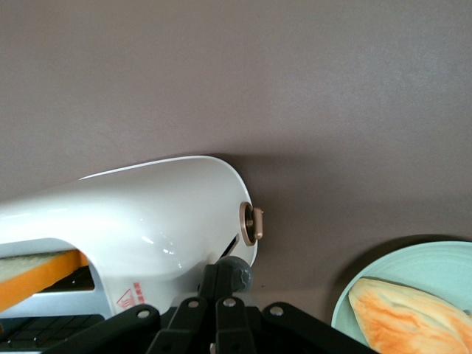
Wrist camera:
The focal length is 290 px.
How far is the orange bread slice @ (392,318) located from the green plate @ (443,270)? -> 69 millimeters
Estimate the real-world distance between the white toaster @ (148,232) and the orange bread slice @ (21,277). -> 72 millimeters
